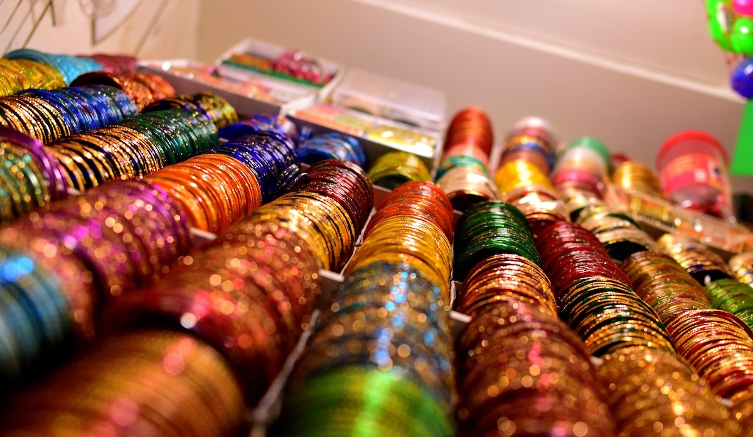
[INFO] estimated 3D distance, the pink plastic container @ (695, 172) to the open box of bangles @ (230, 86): 56.7 centimetres
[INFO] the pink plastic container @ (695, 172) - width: 9.2 centimetres
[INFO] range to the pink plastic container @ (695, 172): 96.5 centimetres
